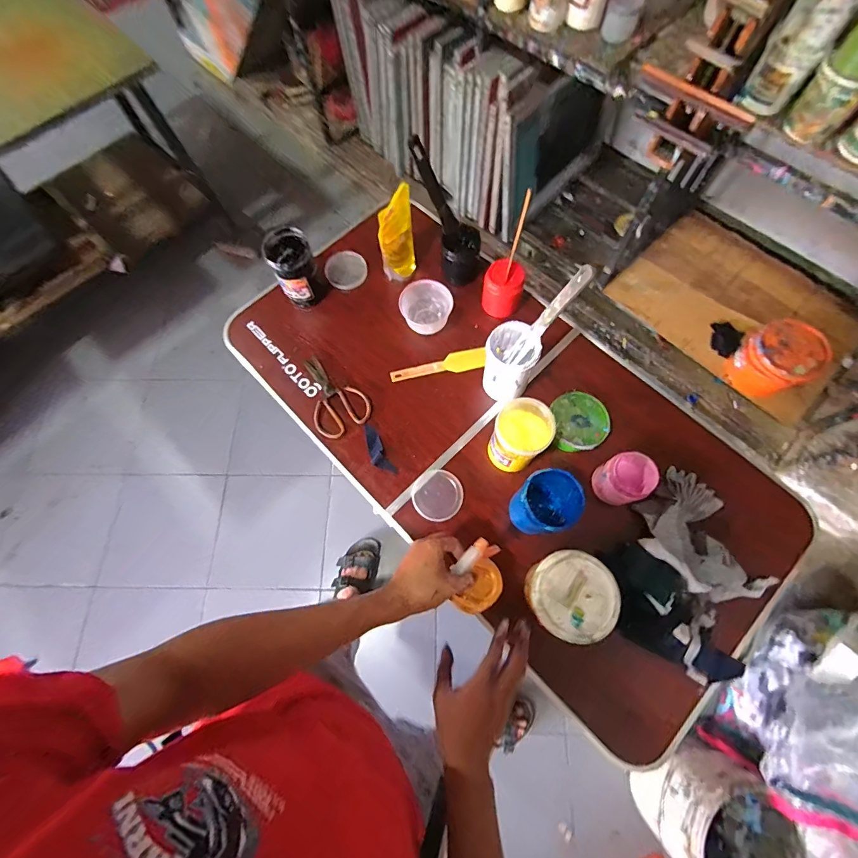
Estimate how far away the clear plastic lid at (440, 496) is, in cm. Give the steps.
Opposite edges: (437, 469), (437, 523)
Real span: about 10.5 cm
Apparent span = 523 - 469 = 54 px
Focal length: about 390 px
Depth = focal length * real span / apparent span = 390 * 10.5 / 54 = 75.8 cm
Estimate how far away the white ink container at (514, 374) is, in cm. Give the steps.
Opposite edges: (527, 324), (487, 395)
Real span: about 16.5 cm
Apparent span = sqrt((527 - 487)^2 + (395 - 324)^2) = 81 px
Depth = focal length * real span / apparent span = 390 * 16.5 / 81 = 79.4 cm
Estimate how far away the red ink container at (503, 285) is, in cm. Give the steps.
Opposite edges: (507, 258), (497, 319)
Real span: about 13.6 cm
Apparent span = sqrt((507 - 497)^2 + (319 - 258)^2) = 62 px
Depth = focal length * real span / apparent span = 390 * 13.6 / 62 = 85.5 cm
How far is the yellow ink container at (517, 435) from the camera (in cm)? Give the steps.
Opposite edges: (520, 397), (520, 471)
Real span: about 13.5 cm
Apparent span = 471 - 397 = 74 px
Depth = focal length * real span / apparent span = 390 * 13.5 / 74 = 71.1 cm
